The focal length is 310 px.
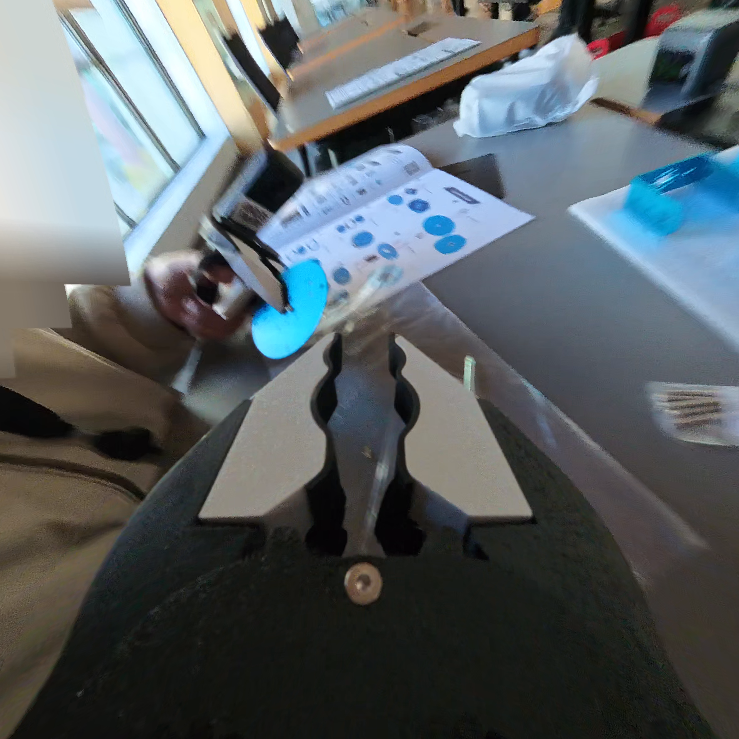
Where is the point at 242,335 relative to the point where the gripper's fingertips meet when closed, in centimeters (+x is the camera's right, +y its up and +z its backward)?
(-14.8, 2.5, -21.0)

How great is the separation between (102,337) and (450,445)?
0.373 m

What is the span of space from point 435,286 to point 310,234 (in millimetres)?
244

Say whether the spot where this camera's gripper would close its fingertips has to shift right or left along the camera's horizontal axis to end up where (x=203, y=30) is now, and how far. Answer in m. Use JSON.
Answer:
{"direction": "left", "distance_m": 1.718}

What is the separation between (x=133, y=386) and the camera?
0.301 metres

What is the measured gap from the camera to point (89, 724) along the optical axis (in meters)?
0.037

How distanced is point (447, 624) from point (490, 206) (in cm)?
41.4

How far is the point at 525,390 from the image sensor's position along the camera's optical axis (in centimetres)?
21.8

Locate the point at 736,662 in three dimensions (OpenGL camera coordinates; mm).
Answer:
(147, -117, -124)

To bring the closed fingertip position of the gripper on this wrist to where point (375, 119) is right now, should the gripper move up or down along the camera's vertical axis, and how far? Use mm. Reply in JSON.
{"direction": "up", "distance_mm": 700}

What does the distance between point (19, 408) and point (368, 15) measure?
11.544 feet

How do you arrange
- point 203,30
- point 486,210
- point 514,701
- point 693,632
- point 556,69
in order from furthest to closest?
point 203,30 → point 556,69 → point 486,210 → point 693,632 → point 514,701

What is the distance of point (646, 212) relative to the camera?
0.876 ft

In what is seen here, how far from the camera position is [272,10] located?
4229mm

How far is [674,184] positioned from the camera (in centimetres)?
27.7

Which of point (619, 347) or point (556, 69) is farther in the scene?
point (556, 69)

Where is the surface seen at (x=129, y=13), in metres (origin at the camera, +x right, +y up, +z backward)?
(-2.315, 3.436, -2.991)

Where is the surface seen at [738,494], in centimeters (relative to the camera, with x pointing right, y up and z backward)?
(18.2, -6.2, -15.3)

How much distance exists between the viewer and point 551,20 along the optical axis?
2680 mm

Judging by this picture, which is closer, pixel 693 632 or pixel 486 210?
pixel 693 632

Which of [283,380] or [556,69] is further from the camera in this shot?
[556,69]

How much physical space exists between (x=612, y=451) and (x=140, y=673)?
22.1 cm

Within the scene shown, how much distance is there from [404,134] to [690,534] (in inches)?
44.84

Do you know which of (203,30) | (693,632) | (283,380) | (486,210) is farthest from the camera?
(203,30)

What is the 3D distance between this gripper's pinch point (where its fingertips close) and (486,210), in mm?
304

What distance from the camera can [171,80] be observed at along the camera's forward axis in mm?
3418

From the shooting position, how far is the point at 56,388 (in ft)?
0.806
